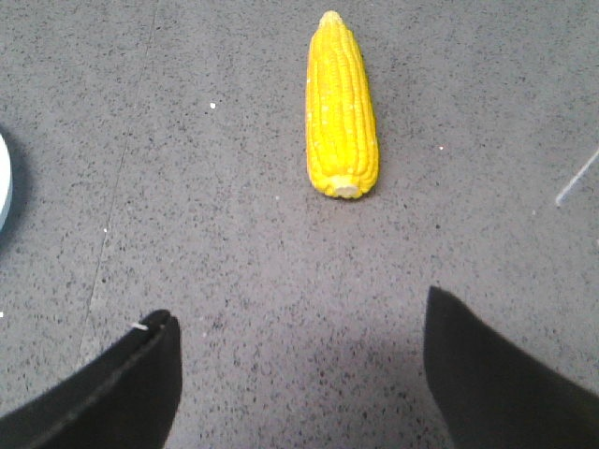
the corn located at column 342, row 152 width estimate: 48 mm
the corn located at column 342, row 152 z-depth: 312 mm
